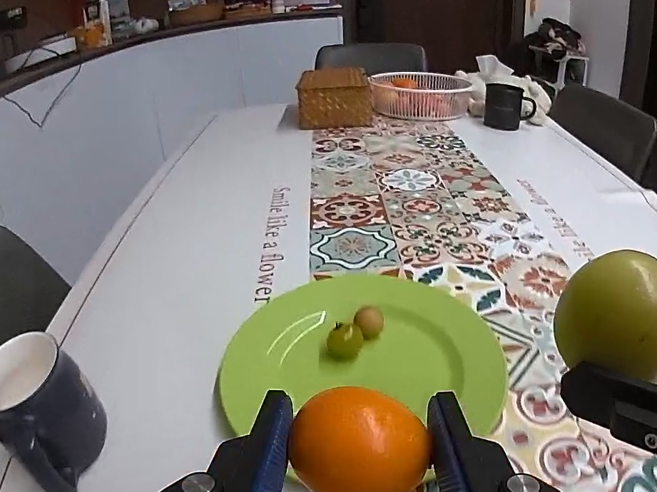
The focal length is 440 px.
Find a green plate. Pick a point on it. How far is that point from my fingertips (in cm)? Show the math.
Where the fingertips would meet: pixel (358, 406), depth ≈ 13.1 cm
Green plate: pixel (434, 346), depth ≈ 36.4 cm
Forward = object depth - fingertip depth = 36.4 - 13.1 = 23.3 cm
Right of the fingertips ≈ 6.3 cm
Down from the fingertips ≈ 1.1 cm
Total distance = √(forward² + right² + down²) = √(23.3² + 6.3² + 1.1²) = 24.2 cm
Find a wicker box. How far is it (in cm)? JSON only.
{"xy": [334, 98], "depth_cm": 85.7}
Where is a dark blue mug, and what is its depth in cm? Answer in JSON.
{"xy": [45, 411], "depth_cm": 22.6}
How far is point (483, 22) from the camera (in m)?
2.083
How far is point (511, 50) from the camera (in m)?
2.026
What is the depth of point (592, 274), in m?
0.128
